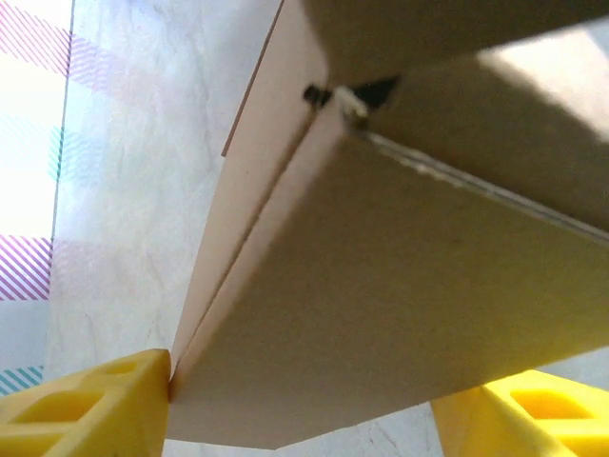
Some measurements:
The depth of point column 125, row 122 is 42 centimetres.
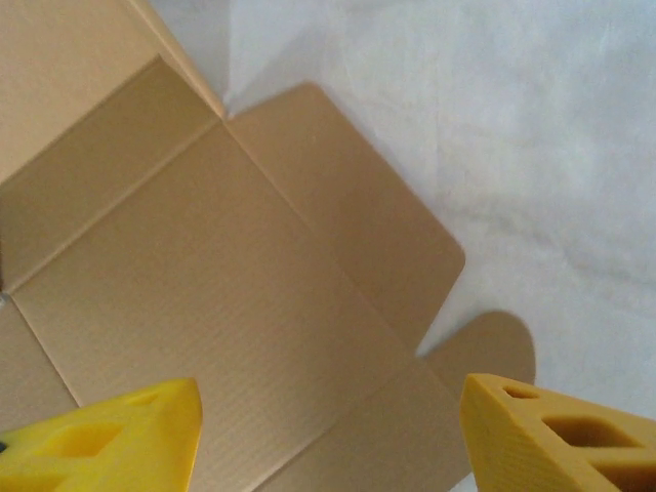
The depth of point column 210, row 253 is 20 centimetres.
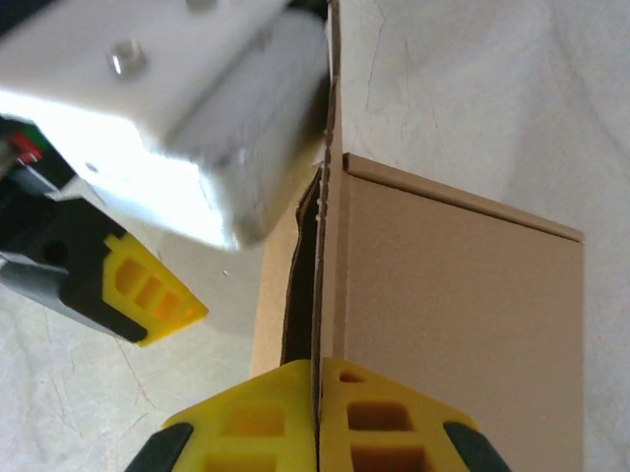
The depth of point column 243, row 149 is 6 centimetres.
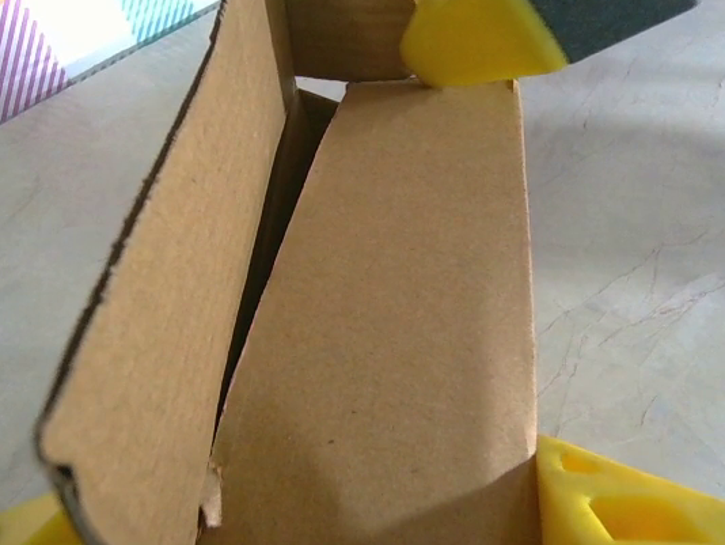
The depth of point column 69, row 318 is 32 centimetres.
